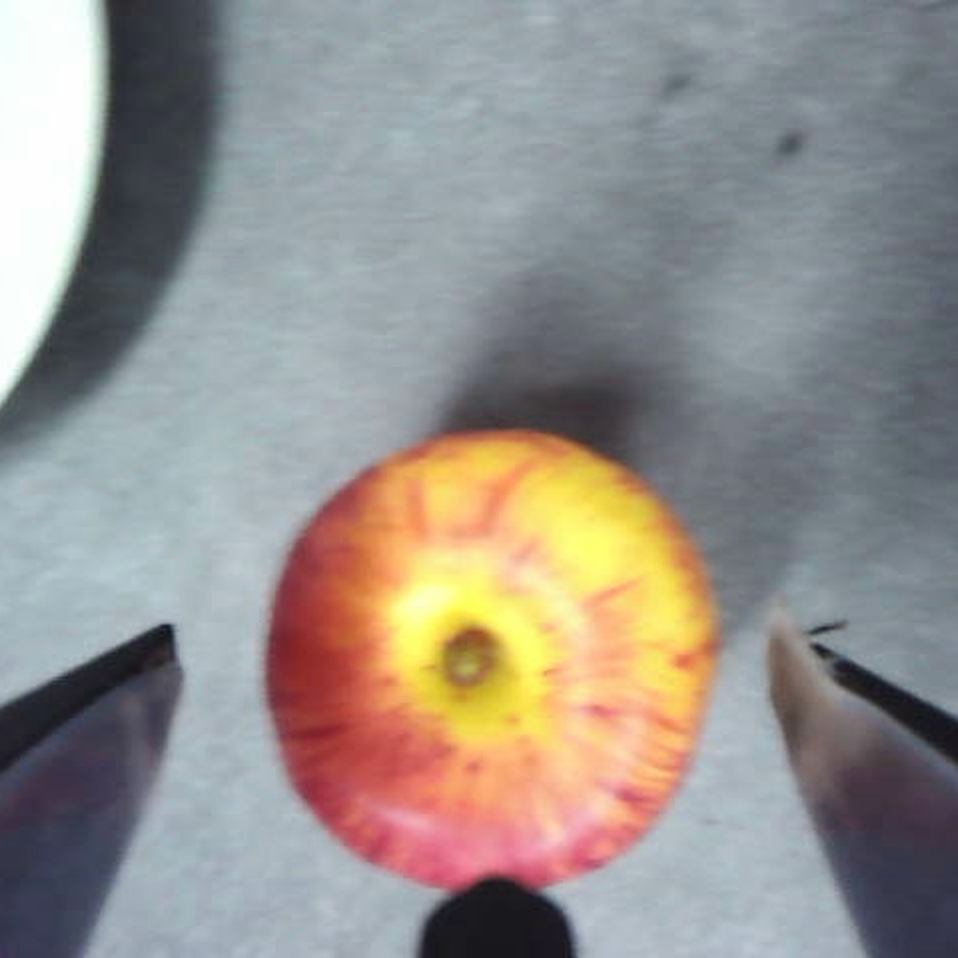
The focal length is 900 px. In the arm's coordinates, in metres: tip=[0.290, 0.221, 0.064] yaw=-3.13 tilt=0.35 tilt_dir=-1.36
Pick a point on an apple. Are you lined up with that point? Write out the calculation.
Apple: pixel (491, 647)
Spot straight below the gripper: (482, 649)
Gap right in the picture: about 0.001 m
Gap up in the picture: about 0.002 m
Picture right, in the arm's axes = (cos(yaw), sin(yaw)) = (cos(-3.13), sin(-3.13)) = (-1.000, -0.012)
Picture up, in the arm's axes = (-sin(yaw), cos(yaw)) = (0.012, -1.000)
Move = gap right * picture right + gap up * picture up = 0.001 * (-1.000, -0.012) + 0.002 * (0.012, -1.000) = (-0.001, -0.002) m
Target = tip + move = (0.290, 0.221) + (-0.001, -0.002) = (0.289, 0.219) m
Distance to move = sqrt((-0.001)^2 + (-0.002)^2) = 0.002 m
Lined up (within 0.02 m)? 0.002 < 0.02, so yes
